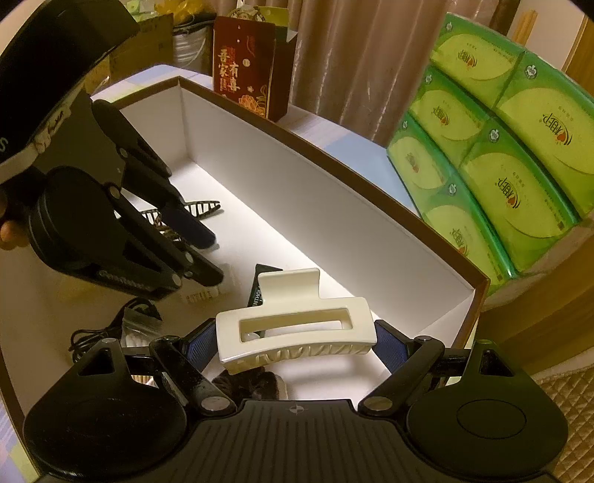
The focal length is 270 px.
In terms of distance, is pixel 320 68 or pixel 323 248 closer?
pixel 323 248

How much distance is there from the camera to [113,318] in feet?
0.708

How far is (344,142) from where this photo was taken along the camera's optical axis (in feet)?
1.548

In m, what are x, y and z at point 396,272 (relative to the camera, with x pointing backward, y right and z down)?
(-0.212, 0.080, 0.012)

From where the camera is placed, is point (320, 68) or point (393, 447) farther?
point (320, 68)

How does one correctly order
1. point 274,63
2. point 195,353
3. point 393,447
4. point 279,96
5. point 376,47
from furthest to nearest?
point 376,47, point 279,96, point 274,63, point 195,353, point 393,447

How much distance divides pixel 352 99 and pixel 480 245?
129.4 cm

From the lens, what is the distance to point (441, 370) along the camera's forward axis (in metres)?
0.080

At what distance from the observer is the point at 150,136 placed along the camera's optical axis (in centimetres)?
28.1

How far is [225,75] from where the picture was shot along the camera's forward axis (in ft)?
1.179

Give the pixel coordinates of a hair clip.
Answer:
(293, 334)

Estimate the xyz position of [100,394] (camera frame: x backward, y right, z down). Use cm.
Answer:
(-5.0, -4.8, 3.4)

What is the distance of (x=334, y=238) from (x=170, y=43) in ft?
4.961

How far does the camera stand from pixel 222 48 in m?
0.321

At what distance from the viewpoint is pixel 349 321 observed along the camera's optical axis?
0.421 feet

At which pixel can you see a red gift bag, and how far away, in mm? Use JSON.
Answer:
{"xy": [248, 70], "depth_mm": 336}

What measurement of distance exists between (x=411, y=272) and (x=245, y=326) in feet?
0.451

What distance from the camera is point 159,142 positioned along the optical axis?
0.296 meters

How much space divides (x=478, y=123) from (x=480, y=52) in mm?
95
